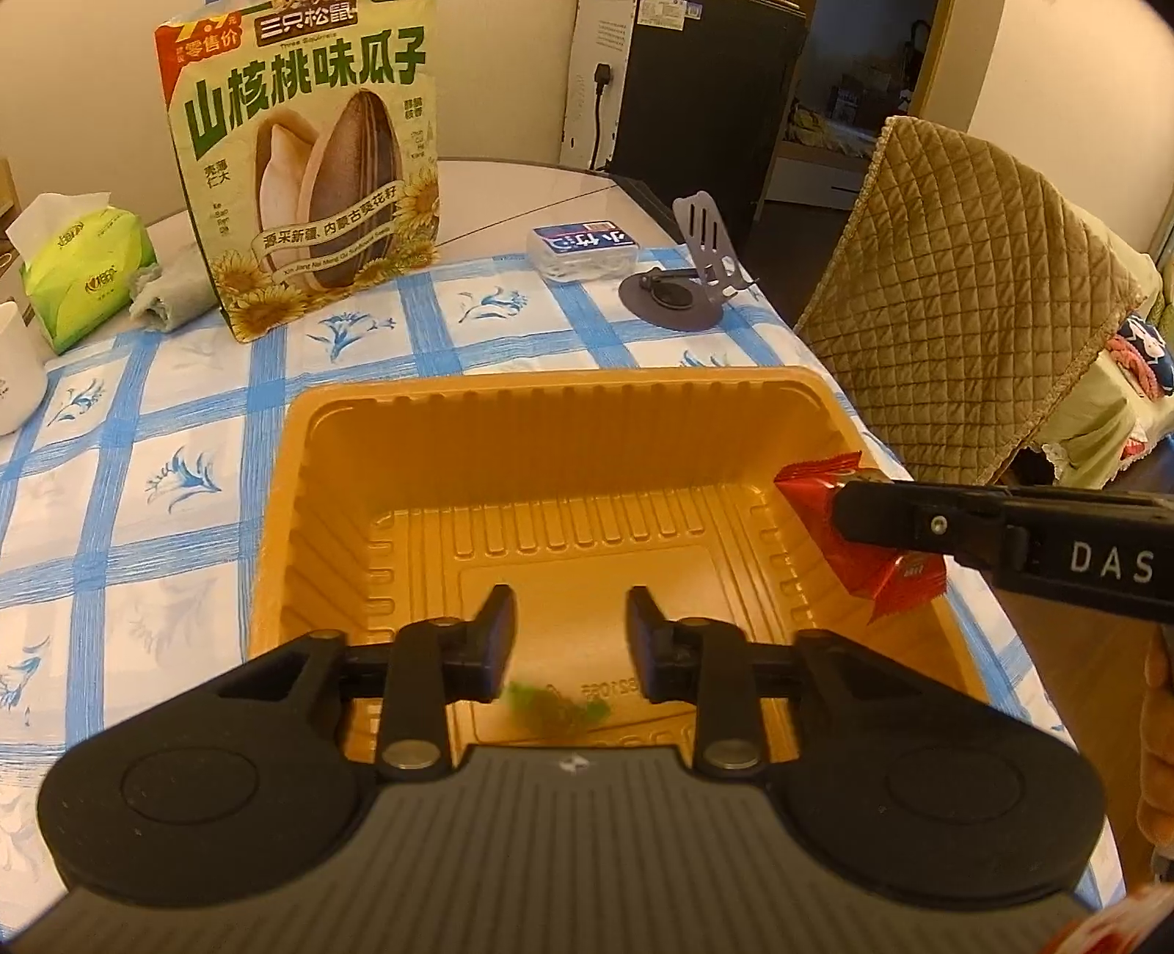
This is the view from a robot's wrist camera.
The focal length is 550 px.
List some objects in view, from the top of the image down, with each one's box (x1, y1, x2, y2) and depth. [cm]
- sunflower seed bag: [156, 0, 439, 342], 27.8 cm
- black refrigerator: [606, 0, 806, 247], 70.5 cm
- brown quilted chair cover: [796, 117, 1143, 484], 57.2 cm
- gray cloth: [130, 243, 217, 332], 33.0 cm
- orange plastic tray: [251, 368, 982, 757], 26.9 cm

